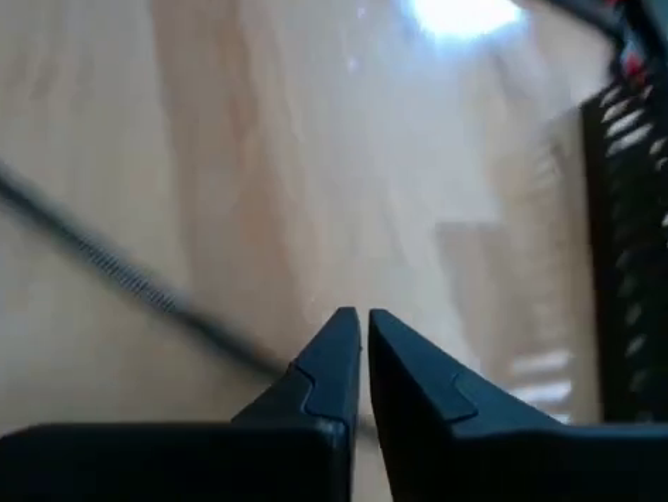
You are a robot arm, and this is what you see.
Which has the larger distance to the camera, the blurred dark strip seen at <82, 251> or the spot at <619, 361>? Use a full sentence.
Of the two, the blurred dark strip seen at <82, 251> and the spot at <619, 361>, the farther is the spot at <619, 361>.
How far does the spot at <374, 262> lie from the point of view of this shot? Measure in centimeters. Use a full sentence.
The camera is separated from the spot at <374, 262> by 14.0 centimeters.
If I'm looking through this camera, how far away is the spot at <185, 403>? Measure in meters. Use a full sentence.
From the lens, the spot at <185, 403> is about 0.096 meters away.
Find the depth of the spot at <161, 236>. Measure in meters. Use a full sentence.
The spot at <161, 236> is at a depth of 0.106 meters.
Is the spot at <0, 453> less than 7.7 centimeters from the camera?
Yes.
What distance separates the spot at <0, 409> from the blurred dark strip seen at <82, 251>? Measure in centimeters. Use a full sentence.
A straight line from the spot at <0, 409> to the blurred dark strip seen at <82, 251> would be 3.3 centimeters long.
